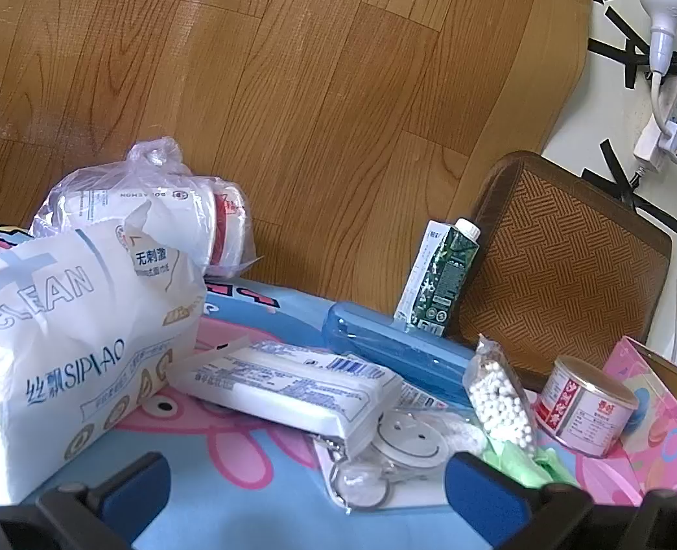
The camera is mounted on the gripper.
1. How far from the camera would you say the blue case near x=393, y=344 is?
13.9 inches.
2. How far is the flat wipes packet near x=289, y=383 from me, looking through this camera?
9.3 inches.
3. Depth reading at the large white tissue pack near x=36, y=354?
5.2 inches.
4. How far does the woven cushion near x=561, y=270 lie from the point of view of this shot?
23.1 inches.
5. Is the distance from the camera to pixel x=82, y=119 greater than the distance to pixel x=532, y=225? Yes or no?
No.
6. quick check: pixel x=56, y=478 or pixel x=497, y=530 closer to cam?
Pixel x=497, y=530.
